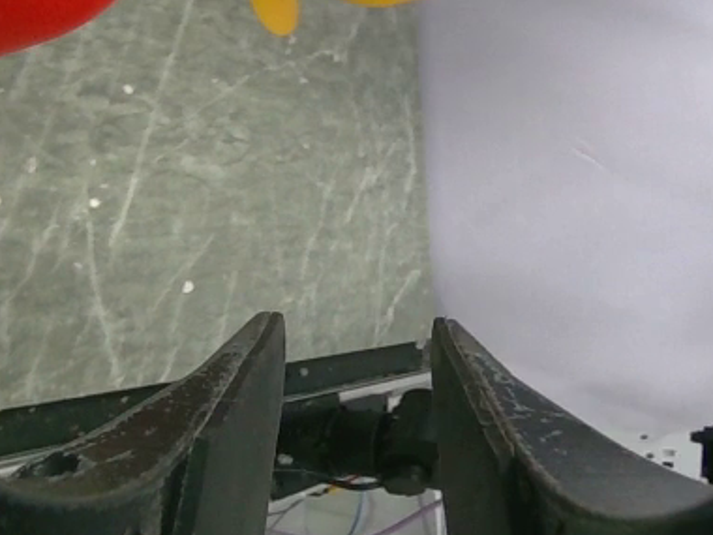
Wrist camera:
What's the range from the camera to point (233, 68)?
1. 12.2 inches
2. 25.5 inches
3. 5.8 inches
2. 25.5 inches
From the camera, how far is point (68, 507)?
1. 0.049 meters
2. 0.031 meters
1. 0.049 meters
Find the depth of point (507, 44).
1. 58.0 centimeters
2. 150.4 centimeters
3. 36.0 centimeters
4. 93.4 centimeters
4. 93.4 centimeters
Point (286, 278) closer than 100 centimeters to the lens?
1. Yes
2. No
1. Yes
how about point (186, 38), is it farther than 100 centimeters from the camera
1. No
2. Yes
1. No
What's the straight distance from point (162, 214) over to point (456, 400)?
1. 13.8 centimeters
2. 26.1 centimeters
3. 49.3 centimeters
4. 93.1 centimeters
3. 49.3 centimeters
